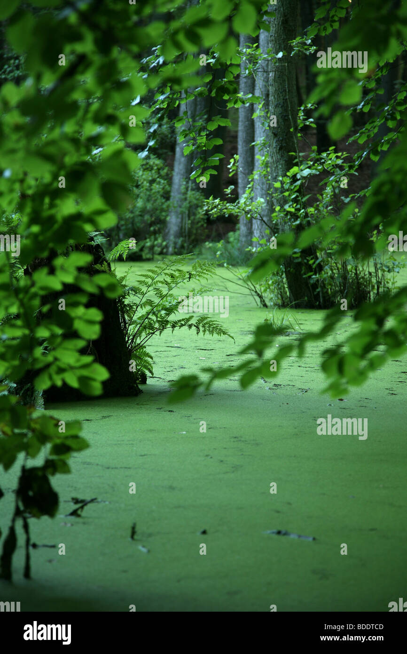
Prompt: I need the length of the small floating debris at (289, 534).
(A) 0.46 m
(B) 0.14 m
(C) 0.08 m
(D) 0.25 m
Response: D

Prompt: Distance of the small floating debris at (289, 534) from the lens?
(A) 0.60 m
(B) 1.20 m
(C) 4.81 m
(D) 2.40 m
Response: C

